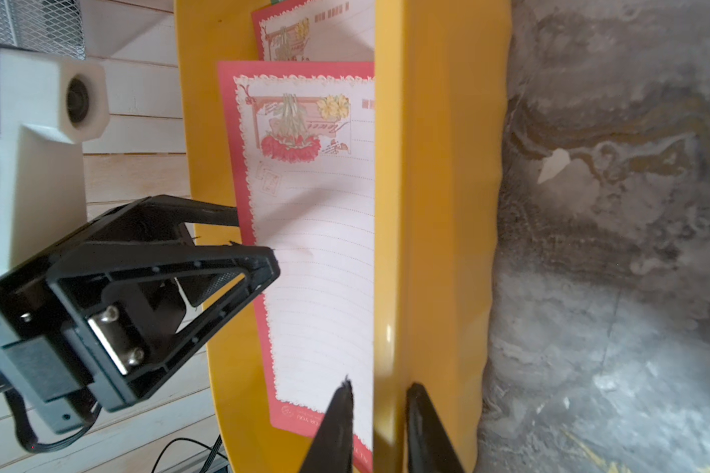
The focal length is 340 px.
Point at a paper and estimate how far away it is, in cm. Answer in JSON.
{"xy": [298, 110], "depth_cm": 15.4}
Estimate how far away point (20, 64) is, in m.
0.119
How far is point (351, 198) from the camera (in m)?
0.155
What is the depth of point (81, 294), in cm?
12.3
